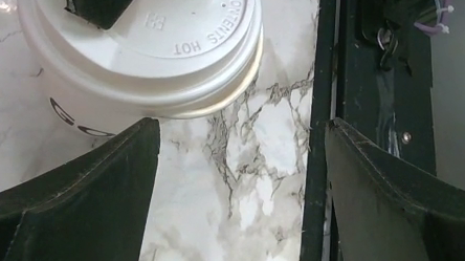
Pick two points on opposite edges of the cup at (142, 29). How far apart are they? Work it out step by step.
Actual span: about 8.5 cm
Opposite edges: (21, 26), (263, 32)
Apparent span = sqrt((263 - 21)^2 + (32 - 26)^2) = 242 px
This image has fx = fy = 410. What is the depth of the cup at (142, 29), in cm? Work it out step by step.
Depth = focal length * actual span / apparent span = 410 * 8.5 / 242 = 14.4 cm
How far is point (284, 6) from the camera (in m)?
0.36
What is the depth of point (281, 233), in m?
0.29
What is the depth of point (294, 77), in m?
0.34
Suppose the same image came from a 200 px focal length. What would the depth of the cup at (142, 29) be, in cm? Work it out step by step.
Depth = focal length * actual span / apparent span = 200 * 8.5 / 242 = 7.0 cm
